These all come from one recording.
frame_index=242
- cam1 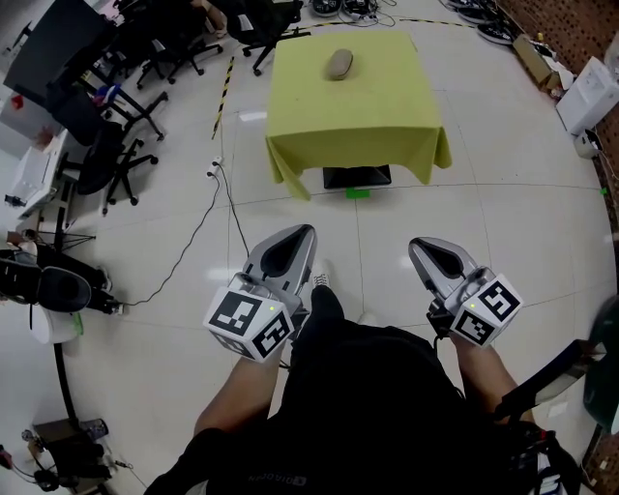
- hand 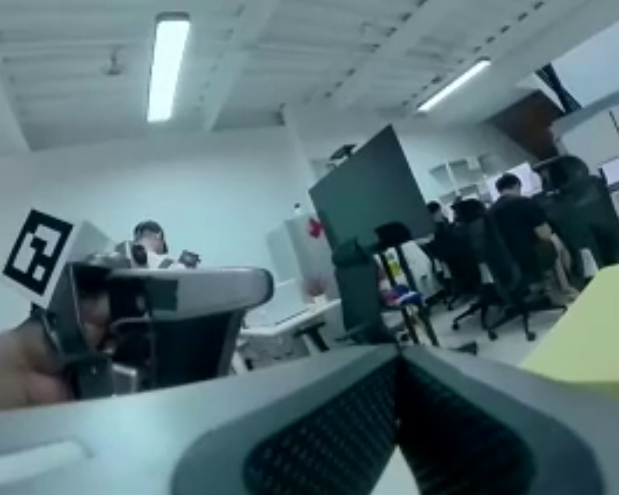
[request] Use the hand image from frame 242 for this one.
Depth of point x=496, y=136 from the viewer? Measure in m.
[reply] 4.86
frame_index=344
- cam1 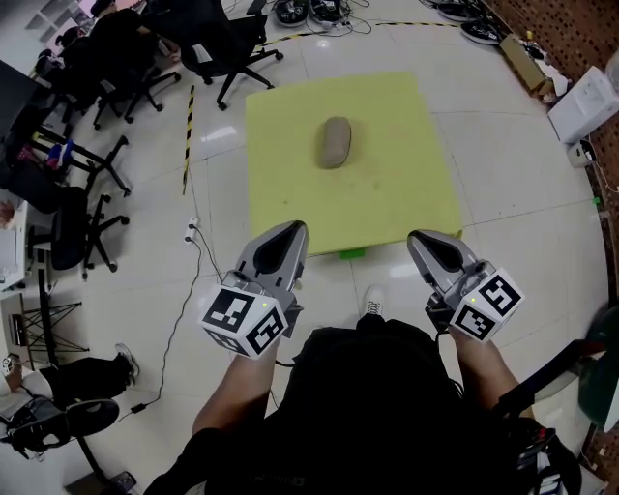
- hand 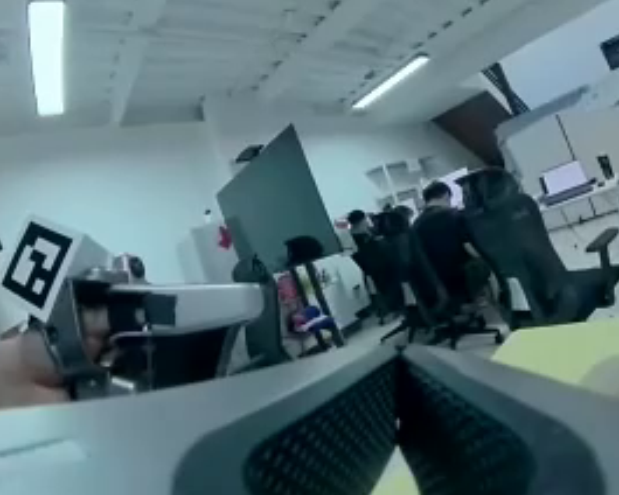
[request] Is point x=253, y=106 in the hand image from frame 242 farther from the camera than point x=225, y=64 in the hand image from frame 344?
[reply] Yes
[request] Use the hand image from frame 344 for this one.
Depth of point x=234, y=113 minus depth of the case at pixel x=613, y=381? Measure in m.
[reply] 3.36
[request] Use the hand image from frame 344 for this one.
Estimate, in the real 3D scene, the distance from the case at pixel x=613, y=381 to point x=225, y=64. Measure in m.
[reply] 3.55
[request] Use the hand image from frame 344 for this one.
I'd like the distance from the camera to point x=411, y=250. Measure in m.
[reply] 2.18
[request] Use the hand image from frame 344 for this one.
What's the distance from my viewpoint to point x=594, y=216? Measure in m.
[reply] 3.66
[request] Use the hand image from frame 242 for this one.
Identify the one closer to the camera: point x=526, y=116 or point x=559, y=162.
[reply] point x=559, y=162
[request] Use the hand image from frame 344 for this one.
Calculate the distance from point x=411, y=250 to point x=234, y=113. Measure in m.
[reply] 2.57
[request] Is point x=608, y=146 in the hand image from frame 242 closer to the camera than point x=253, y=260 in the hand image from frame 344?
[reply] No
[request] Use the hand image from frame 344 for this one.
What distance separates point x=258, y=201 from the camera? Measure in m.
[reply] 2.28
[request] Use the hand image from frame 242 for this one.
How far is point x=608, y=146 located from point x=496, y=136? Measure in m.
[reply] 1.78
